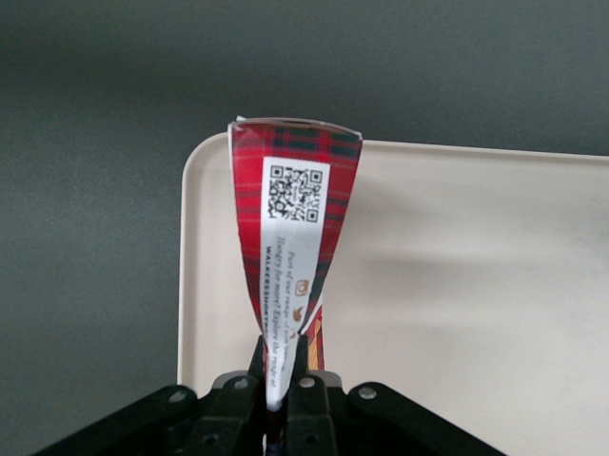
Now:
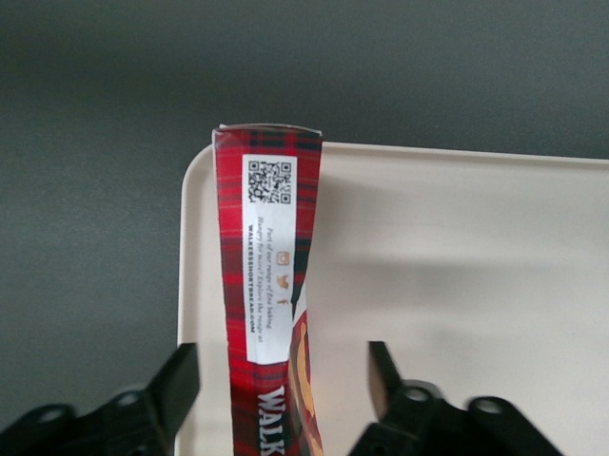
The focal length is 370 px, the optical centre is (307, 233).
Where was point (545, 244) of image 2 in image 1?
[511, 230]
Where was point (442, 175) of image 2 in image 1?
[418, 166]
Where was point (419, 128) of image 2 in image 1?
[397, 124]
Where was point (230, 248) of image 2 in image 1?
moved
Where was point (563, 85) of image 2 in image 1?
[528, 86]
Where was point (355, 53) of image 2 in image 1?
[339, 55]
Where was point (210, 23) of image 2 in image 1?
[207, 27]
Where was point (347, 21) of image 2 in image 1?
[332, 26]
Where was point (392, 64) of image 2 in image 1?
[373, 65]
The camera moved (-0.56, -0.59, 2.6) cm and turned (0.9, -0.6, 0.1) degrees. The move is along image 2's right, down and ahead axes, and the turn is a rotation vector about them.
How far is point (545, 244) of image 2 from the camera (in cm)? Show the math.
In image 1: (511, 230)
Lens distortion: small
With the camera's turn undone = (511, 230) rotated by (-0.9, 0.6, -0.1) degrees = (516, 235)
Disparity in x = 516 − 545 = -29 px
Pixels from centre = 516 − 307 = 209 px
Depth = (focal length × move right − pixels from centre × move ahead) ÷ disparity = (370 × (-0.56) − 209 × 2.6) ÷ (-29) = (-207.2 − 543.4) ÷ (-29) = -750.6 ÷ (-29) = 25.9 cm
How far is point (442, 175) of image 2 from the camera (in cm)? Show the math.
In image 1: (418, 166)
Lens distortion: small
With the camera's turn undone = (418, 166) rotated by (-0.9, 0.6, -0.1) degrees = (422, 172)
Disparity in x = 422 − 442 = -20 px
Pixels from centre = 422 − 307 = 115 px
Depth = (focal length × move right − pixels from centre × move ahead) ÷ disparity = (370 × (-0.56) − 115 × 2.6) ÷ (-20) = (-207.2 − 299) ÷ (-20) = -506.2 ÷ (-20) = 25.3 cm
